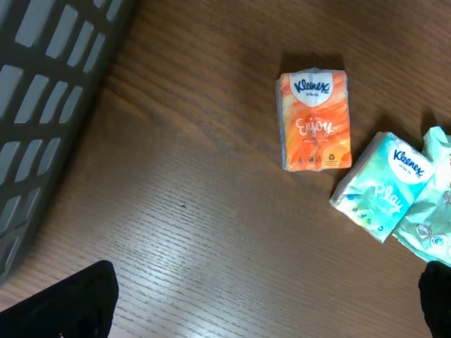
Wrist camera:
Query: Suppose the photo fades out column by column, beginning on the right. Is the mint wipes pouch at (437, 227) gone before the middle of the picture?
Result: yes
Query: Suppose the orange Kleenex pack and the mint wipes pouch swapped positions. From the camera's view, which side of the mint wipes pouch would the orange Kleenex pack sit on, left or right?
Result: right
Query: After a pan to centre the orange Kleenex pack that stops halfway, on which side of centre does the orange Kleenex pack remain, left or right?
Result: right
